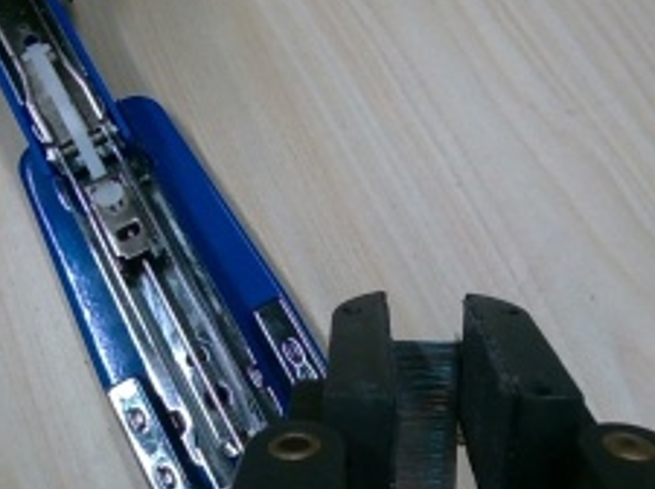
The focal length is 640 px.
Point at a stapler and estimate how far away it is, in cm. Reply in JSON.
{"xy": [199, 339], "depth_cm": 16.8}
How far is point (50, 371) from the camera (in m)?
0.185
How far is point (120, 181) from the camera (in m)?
0.171
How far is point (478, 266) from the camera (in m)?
0.197
